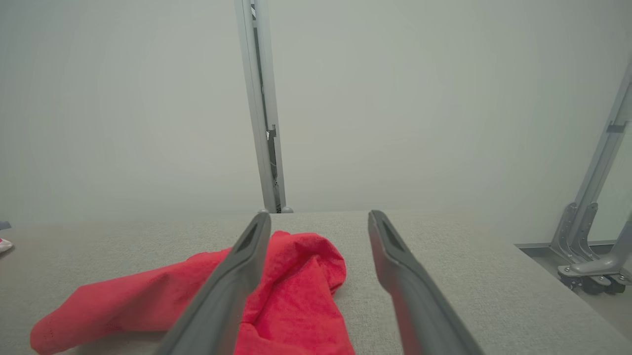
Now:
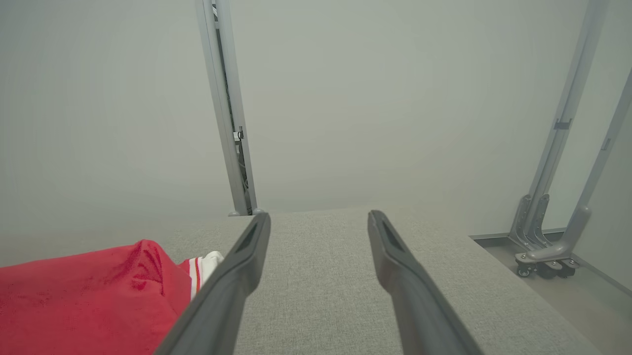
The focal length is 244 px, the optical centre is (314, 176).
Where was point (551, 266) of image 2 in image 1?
[598, 281]
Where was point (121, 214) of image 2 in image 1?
[157, 206]
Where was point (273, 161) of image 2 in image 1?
[304, 160]
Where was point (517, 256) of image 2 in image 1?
[560, 269]
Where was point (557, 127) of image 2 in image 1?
[610, 130]
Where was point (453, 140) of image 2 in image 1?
[493, 142]
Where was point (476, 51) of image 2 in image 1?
[523, 47]
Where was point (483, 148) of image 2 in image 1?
[527, 151]
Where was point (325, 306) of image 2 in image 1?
[366, 311]
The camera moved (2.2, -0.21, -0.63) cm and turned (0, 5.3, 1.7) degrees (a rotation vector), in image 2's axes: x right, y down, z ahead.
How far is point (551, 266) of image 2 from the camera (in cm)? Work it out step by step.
Same point in image 1: (598, 281)
Lens distortion: too large to triangulate
Estimated depth ≈ 76.8 cm
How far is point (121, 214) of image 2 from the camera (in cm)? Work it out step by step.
Same point in image 1: (157, 206)
Lens distortion: small
With the camera's turn undone = (157, 206) rotated by (0, -5.3, -1.7) degrees = (124, 213)
Shift in x = 124 − 121 = 3 px, too small to triangulate
Estimated depth ≈ 72.3 cm
